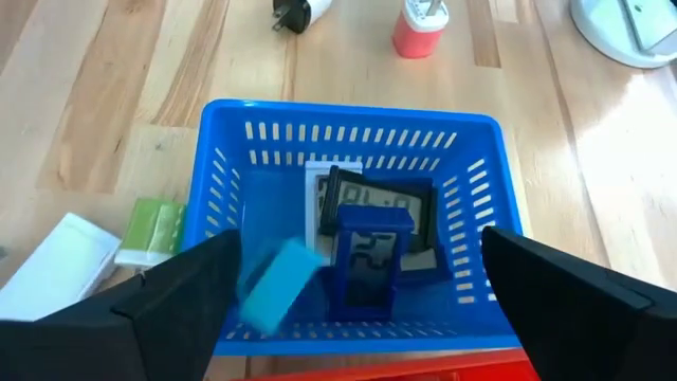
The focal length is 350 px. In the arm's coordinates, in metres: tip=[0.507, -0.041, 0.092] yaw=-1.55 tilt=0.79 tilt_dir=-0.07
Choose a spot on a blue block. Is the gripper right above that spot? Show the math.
Blue block: pixel (369, 259)
Going straight down, the gripper lands at: (346, 280)
Offset right in the image ~ 0.011 m
Offset up in the image ~ 0.009 m
Image right, in the arm's axes = (cos(yaw), sin(yaw)) = (cos(-1.55), sin(-1.55)) = (0.021, -1.000)
Image up, in the arm's axes = (-sin(yaw), cos(yaw)) = (1.000, 0.021)
Move = offset right * image right + offset up * image up = 0.011 * (0.021, -1.000) + 0.009 * (1.000, 0.021) = (0.009, -0.011) m
Target = tip + move = (0.507, -0.041) + (0.009, -0.011) = (0.516, -0.052) m
Distance to move = sqrt(0.009**2 + (-0.011)**2) = 0.014 m
Lined up (within 0.02 m)? 0.014 < 0.02, so yes
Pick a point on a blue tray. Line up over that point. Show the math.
Blue tray: pixel (349, 111)
Going straight down, the gripper lands at: (346, 280)
Offset right in the image ~ 0.000 m
Offset up in the image ~ 0.079 m
Image right, in the arm's axes = (cos(yaw), sin(yaw)) = (cos(-1.55), sin(-1.55)) = (0.021, -1.000)
Image up, in the arm's axes = (-sin(yaw), cos(yaw)) = (1.000, 0.021)
Move = offset right * image right + offset up * image up = 0.000 * (0.021, -1.000) + 0.079 * (1.000, 0.021) = (0.079, 0.002) m
Target = tip + move = (0.507, -0.041) + (0.079, 0.002) = (0.586, -0.039) m
Distance to move = sqrt(0.079**2 + 0.002**2) = 0.079 m
Already lined up (within 0.02 m)? 0.079 >= 0.02, so no
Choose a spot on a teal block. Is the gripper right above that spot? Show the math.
Teal block: pixel (276, 280)
Going straight down, the gripper lands at: (346, 280)
Offset right in the image ~ -0.032 m
Offset up in the image ~ -0.003 m
Image right, in the arm's axes = (cos(yaw), sin(yaw)) = (cos(-1.55), sin(-1.55)) = (0.021, -1.000)
Image up, in the arm's axes = (-sin(yaw), cos(yaw)) = (1.000, 0.021)
Move = offset right * image right + offset up * image up = -0.032 * (0.021, -1.000) + (-0.003) * (1.000, 0.021) = (-0.004, 0.032) m
Target = tip + move = (0.507, -0.041) + (-0.004, 0.032) = (0.503, -0.009) m
Distance to move = sqrt((-0.004)**2 + 0.032**2) = 0.032 m
Lined up (within 0.02 m)? 0.032 >= 0.02, so no
